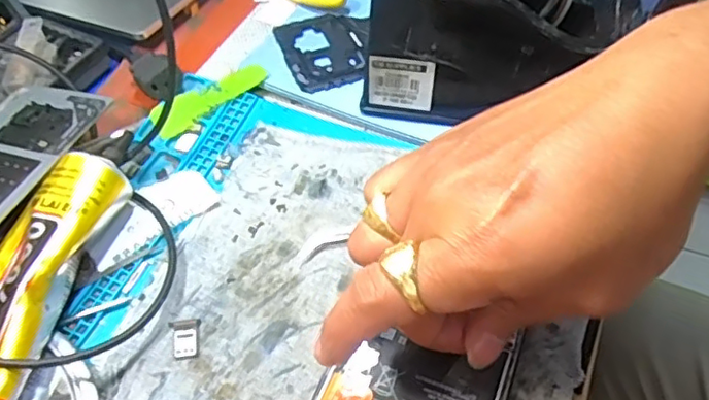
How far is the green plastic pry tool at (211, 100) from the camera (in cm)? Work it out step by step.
Opposite edges: (153, 123), (264, 68)
Physical span across the line of sight ≈ 7.3 cm
Apparent span = √((264 - 153)² + (123 - 68)²) = 124 px
Focal length ≈ 620 px
Distance = focal length × physical span / apparent span = 620 × 7.3 / 124 = 36.5 cm
